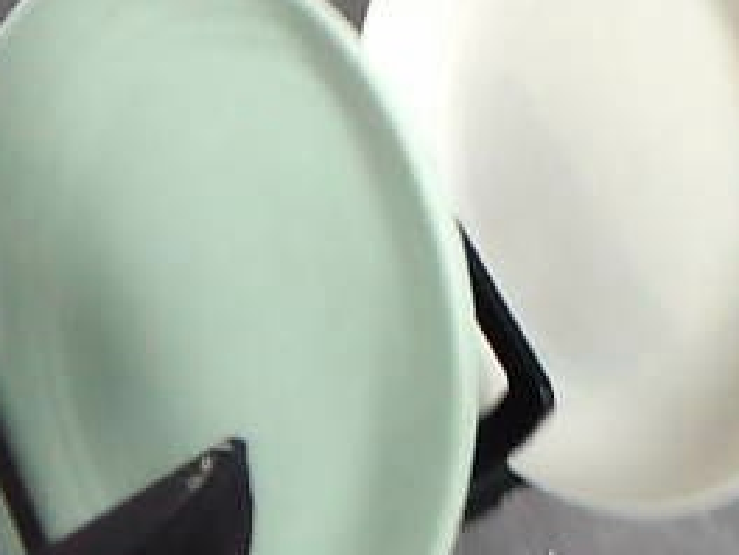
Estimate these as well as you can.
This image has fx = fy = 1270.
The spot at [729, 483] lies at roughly 33.1 centimetres from the camera.
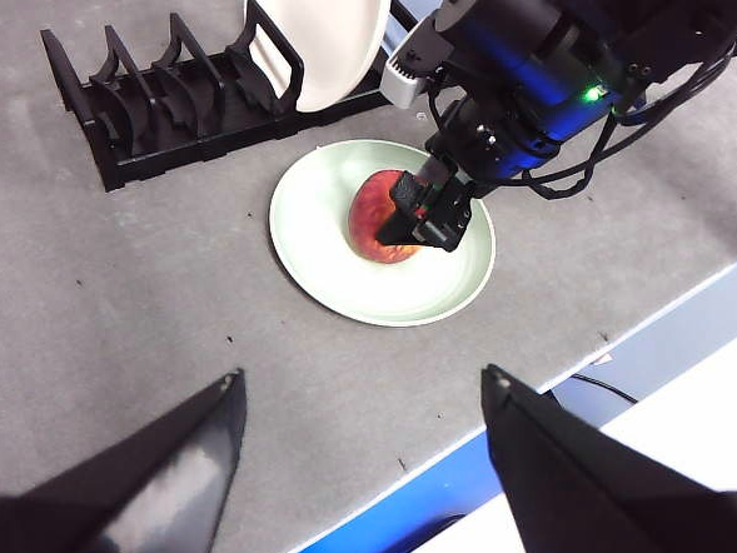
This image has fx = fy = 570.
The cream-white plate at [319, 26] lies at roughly 53.7 centimetres from the camera.
